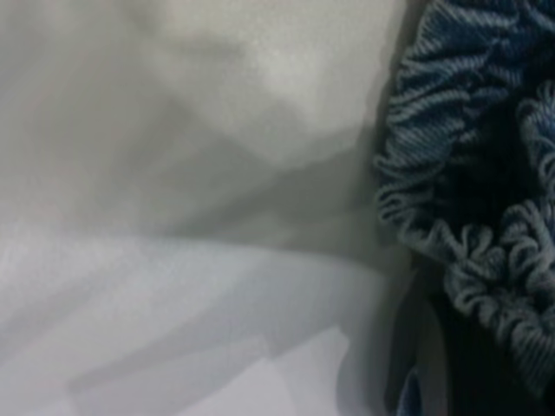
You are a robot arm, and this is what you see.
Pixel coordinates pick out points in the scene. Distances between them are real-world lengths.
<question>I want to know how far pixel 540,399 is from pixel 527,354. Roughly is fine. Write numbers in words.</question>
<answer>One centimetre</answer>
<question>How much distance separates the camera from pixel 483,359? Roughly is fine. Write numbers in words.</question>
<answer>Ten centimetres</answer>
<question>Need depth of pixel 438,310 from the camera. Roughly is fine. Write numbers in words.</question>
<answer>Twelve centimetres</answer>
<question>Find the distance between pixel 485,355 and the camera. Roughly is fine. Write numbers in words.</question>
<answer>Ten centimetres</answer>
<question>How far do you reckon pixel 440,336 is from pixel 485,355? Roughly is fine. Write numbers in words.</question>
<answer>One centimetre</answer>
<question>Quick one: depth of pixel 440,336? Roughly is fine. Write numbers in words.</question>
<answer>Eleven centimetres</answer>
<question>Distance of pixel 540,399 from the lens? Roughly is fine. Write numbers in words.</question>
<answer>Ten centimetres</answer>
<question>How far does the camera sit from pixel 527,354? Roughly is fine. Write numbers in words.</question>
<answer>Ten centimetres</answer>
